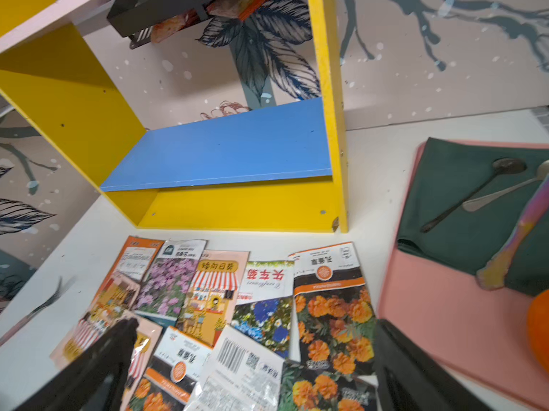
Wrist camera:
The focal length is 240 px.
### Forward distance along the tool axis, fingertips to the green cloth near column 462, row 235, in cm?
23.0 cm

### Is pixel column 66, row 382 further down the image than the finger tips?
yes

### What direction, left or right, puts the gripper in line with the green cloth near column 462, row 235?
right

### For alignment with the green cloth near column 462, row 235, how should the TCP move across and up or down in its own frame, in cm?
30.7 cm right; 12.2 cm down

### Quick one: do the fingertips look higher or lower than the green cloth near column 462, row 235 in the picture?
lower

